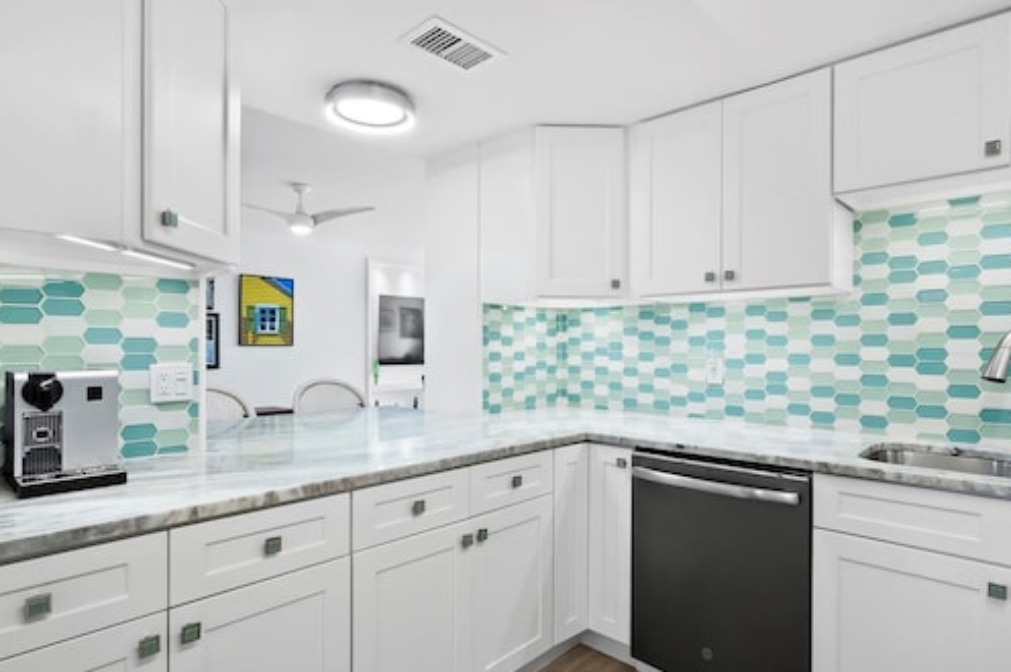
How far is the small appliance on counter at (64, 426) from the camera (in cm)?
133.4
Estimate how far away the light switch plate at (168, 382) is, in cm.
173.6
